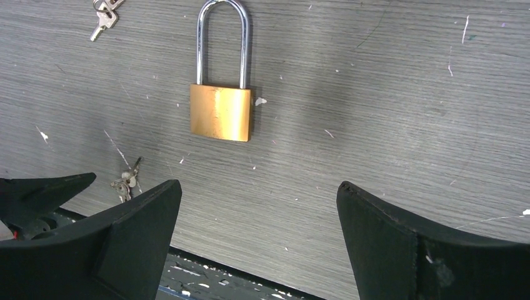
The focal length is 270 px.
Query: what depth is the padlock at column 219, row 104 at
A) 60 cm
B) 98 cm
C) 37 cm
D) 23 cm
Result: D)
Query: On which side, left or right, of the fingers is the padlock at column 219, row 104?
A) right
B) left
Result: B)
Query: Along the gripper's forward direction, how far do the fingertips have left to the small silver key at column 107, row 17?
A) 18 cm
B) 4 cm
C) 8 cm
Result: A)
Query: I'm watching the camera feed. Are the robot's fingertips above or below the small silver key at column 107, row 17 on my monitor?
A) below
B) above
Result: A)
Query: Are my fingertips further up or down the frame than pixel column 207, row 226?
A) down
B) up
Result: B)
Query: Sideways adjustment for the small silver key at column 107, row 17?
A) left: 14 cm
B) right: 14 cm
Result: A)
